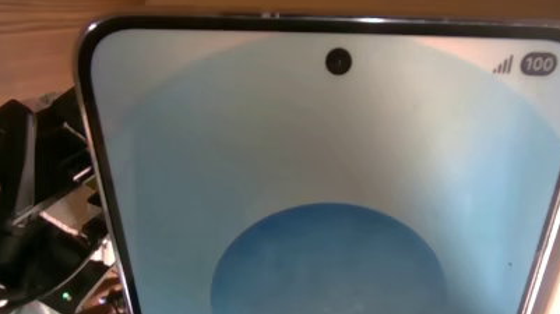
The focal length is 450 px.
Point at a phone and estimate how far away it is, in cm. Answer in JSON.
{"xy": [338, 154], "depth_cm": 6.5}
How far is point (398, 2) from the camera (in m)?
0.773
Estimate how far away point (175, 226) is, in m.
0.070
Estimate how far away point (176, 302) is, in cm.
7.7
